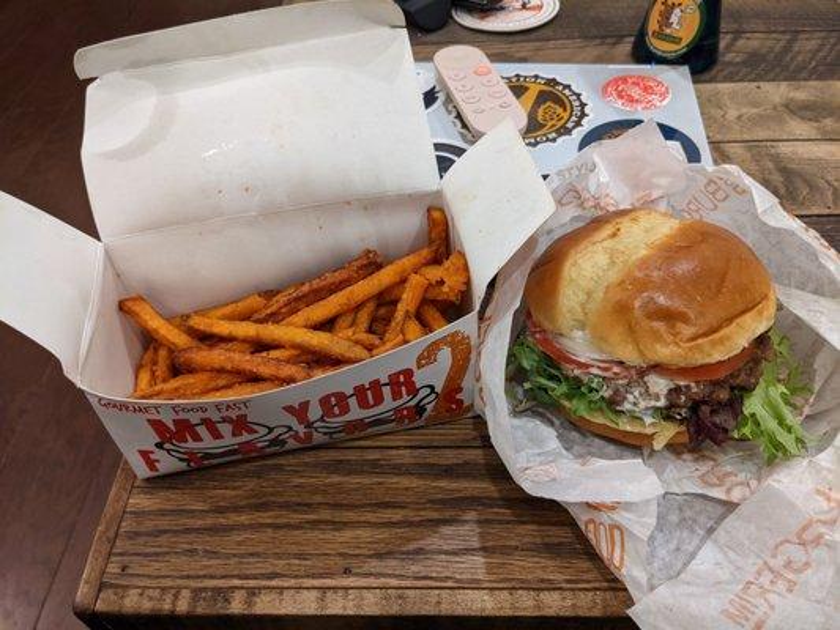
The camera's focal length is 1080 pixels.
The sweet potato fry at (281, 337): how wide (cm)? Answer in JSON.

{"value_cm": 1.0}

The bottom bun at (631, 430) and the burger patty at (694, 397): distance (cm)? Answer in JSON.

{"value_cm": 3.3}

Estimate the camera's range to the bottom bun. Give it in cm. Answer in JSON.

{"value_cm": 50.2}

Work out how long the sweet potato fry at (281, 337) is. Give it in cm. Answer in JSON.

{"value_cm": 8.5}

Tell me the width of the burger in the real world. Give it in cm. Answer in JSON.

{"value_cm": 10.8}

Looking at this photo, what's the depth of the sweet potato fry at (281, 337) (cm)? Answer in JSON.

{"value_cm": 49.8}

